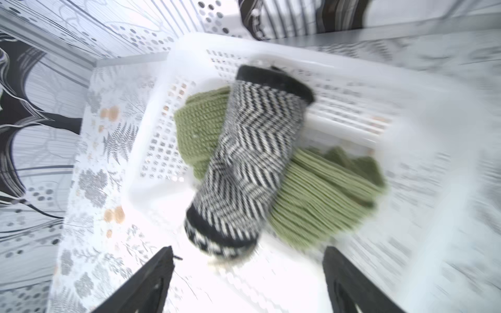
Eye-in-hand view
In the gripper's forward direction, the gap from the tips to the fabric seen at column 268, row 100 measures 0.128m.
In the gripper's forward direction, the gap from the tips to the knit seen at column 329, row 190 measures 0.097m.
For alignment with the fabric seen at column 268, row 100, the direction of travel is right.
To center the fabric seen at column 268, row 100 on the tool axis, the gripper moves 0.020m to the right and 0.054m up.
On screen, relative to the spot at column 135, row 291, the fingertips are higher.
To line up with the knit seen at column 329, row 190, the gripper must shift right.
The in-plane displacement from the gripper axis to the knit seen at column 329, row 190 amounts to 0.089m to the right and 0.031m down.
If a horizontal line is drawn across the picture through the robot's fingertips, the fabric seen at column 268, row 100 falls above it.
